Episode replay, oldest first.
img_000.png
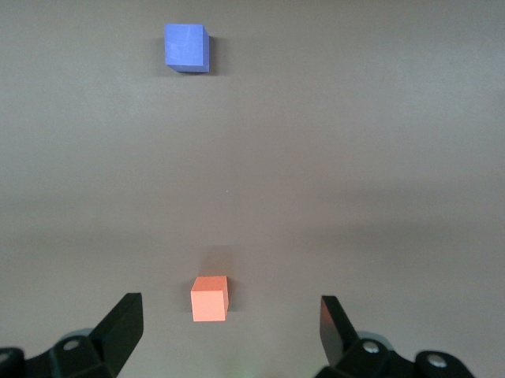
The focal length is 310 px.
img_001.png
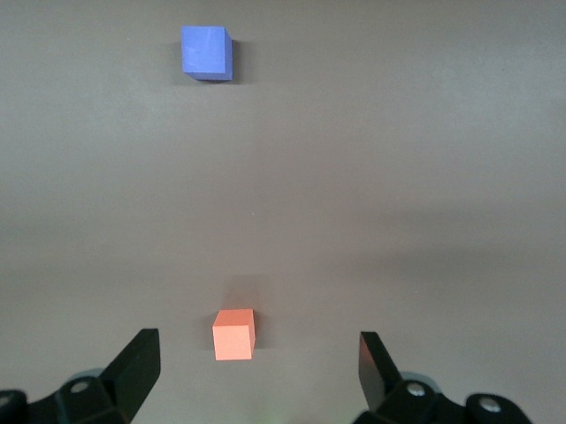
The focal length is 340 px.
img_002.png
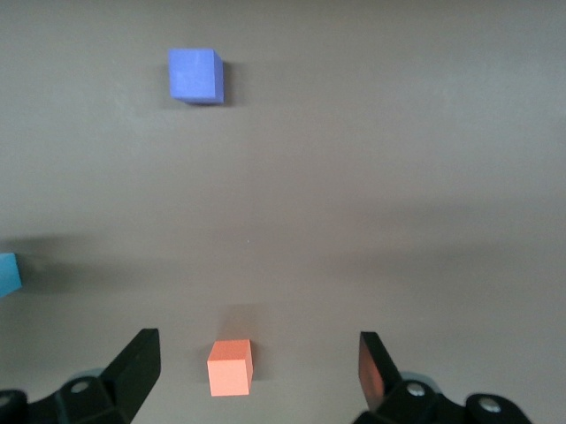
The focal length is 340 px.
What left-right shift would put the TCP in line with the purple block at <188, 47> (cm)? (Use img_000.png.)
Around 8.9 cm to the left.
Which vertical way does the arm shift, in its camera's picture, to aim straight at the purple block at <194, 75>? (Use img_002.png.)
Head up to aim at the purple block at <194, 75>.
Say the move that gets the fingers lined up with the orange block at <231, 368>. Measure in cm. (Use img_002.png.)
Jog 7.0 cm to the left and 22.4 cm down.
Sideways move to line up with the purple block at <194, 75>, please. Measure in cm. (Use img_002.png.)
It's 10.4 cm to the left.
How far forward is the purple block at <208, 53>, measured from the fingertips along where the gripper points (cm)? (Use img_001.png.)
That'd be 33.8 cm.
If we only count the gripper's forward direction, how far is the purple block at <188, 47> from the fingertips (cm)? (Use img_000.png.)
Looks like 33.9 cm.
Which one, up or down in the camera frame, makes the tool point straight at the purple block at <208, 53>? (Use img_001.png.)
Direction: up.
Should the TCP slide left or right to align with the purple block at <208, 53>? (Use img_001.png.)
For the purple block at <208, 53>, it's left.
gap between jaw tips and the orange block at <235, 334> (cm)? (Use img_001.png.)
Something like 43.1 cm.
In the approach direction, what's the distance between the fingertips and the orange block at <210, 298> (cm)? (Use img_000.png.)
38.3 cm more.
